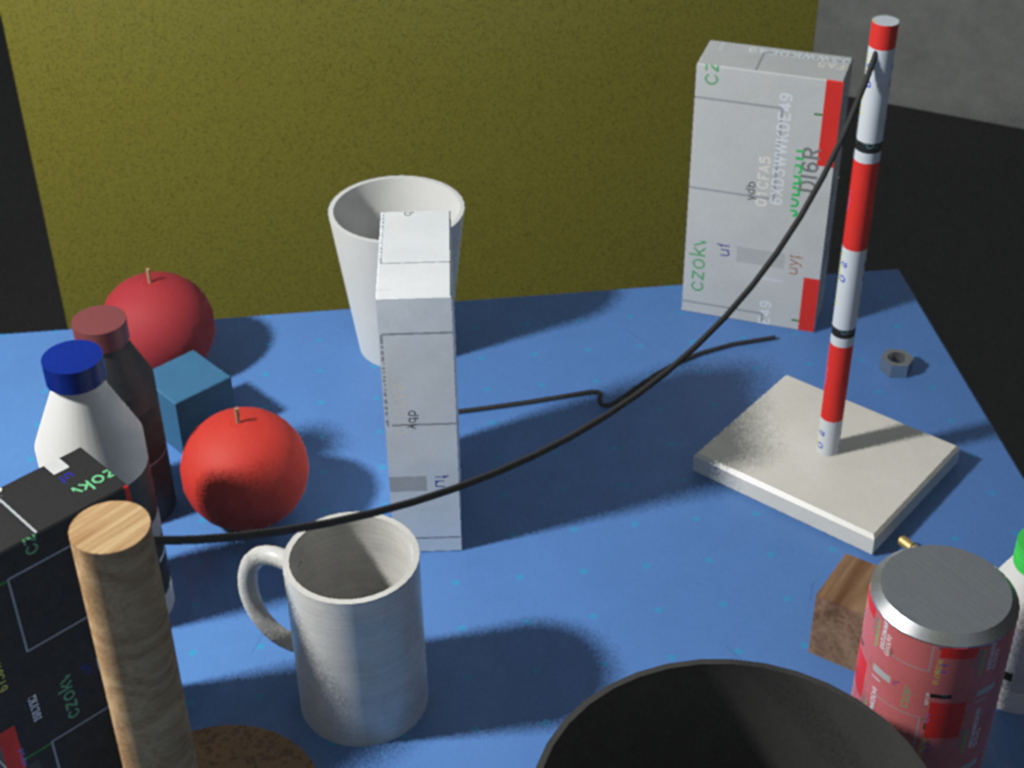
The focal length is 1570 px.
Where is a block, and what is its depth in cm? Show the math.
Location: (841, 612)
Endpoints: (830, 660), (851, 555)
Span in pixels = sqrt((851 - 830)^2 + (660 - 555)^2) = 107 px
Physical span: about 5.7 cm
Distance = focal length * physical span / span in pixels = 1570 * 5.7 / 107 = 83.6 cm
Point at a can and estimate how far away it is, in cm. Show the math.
Location: (937, 650)
Endpoints: (861, 638), (1004, 673)
Span in pixels = sqrt((1004 - 861)^2 + (673 - 638)^2) = 147 px
Physical span: about 6.4 cm
Distance = focal length * physical span / span in pixels = 1570 * 6.4 / 147 = 68.4 cm
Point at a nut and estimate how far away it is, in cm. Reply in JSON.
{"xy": [896, 363], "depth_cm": 104.1}
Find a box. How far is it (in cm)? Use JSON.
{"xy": [762, 180], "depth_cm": 103.5}
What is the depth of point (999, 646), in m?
0.69
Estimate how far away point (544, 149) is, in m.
1.39
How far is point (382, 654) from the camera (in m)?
0.76
